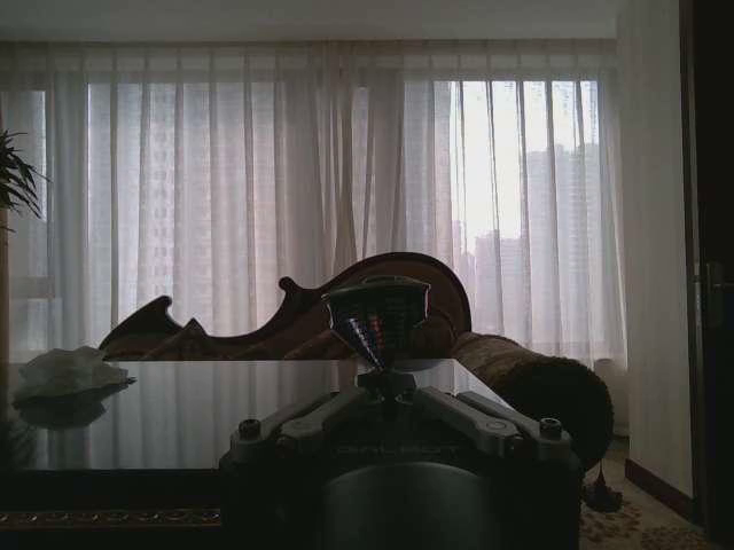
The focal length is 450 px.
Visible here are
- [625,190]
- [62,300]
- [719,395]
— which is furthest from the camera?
[62,300]

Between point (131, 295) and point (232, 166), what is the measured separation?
0.927 m

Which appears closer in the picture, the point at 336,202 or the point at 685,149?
the point at 685,149

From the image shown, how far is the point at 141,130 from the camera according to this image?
2531mm

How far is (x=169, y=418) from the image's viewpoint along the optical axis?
420mm

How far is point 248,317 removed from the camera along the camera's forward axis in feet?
8.272

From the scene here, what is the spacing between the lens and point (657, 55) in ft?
5.899

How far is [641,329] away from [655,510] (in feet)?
2.391

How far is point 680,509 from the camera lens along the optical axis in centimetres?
171.8

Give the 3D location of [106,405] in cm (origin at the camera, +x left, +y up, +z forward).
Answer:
(27.1, -13.5, 46.8)

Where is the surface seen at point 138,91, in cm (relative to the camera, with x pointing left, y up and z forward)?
(128.9, 107.7, 254.5)

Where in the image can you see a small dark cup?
[376, 317]

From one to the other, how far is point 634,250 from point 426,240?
1.038 m

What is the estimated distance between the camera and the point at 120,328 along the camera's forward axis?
1.924 m

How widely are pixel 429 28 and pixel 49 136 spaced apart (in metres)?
2.206

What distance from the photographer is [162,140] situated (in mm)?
2541

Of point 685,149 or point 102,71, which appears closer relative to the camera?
point 685,149

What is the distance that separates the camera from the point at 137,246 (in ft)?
8.272
